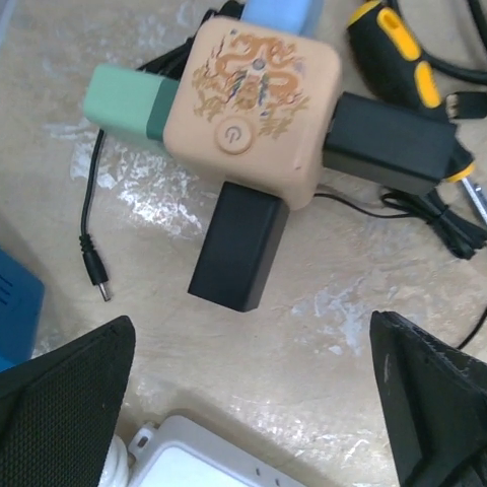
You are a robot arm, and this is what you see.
- Which way could the tan cube socket slide in the image and risk hitting the yellow-black tool handle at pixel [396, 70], left or right?
- Right.
- Would 'it's to the left of the yellow-black tool handle' be a correct hint for locating the tan cube socket in this photo?
- Yes.
